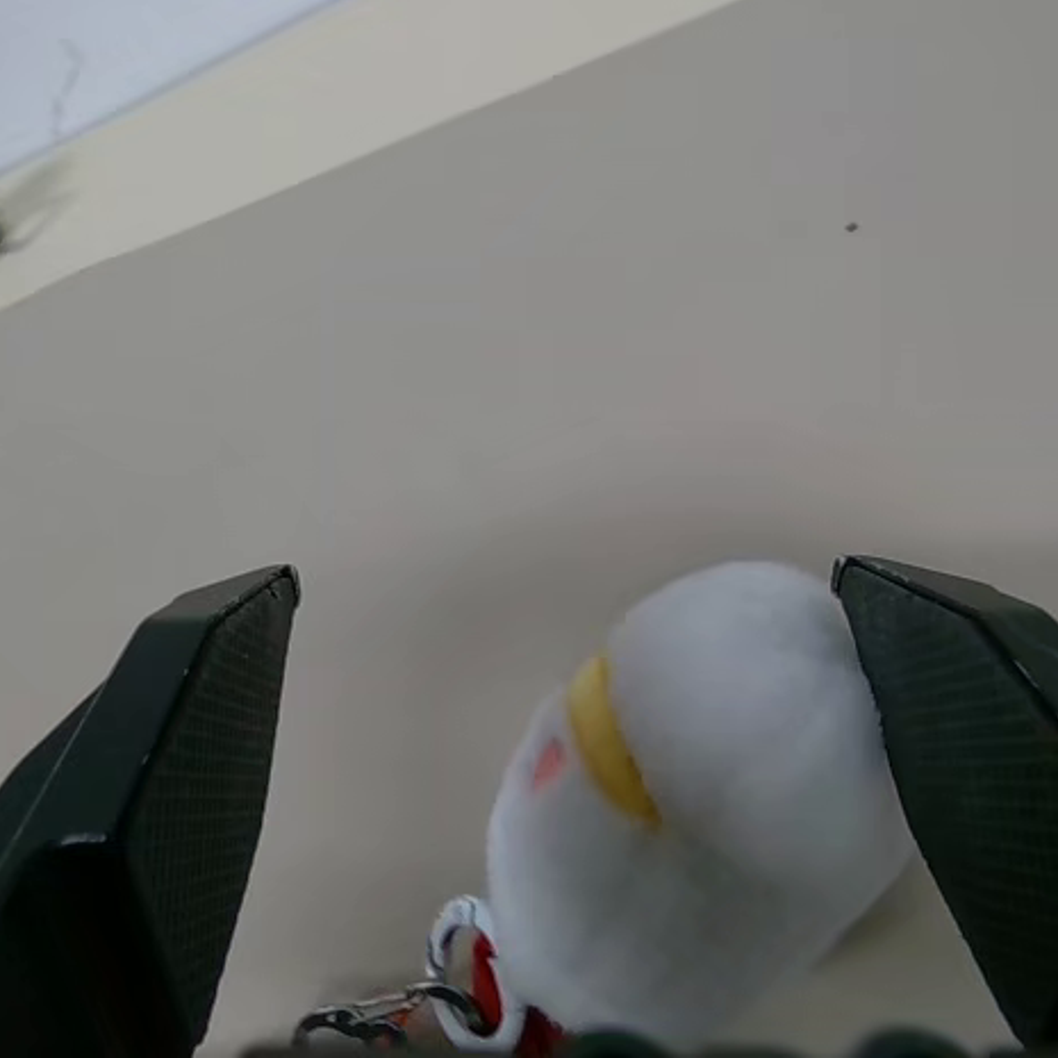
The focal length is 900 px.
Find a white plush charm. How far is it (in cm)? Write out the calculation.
Location: (699, 820)
Edge pixels: (565, 689), (831, 944)
Apparent span = sqrt((831 - 565)^2 + (944 - 689)^2) = 368 px
Real span: about 4.0 cm
Distance = focal length * real span / apparent span = 900 * 4.0 / 368 = 9.8 cm
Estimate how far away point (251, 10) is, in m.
0.468
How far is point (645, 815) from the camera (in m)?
0.098
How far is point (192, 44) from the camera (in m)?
0.490
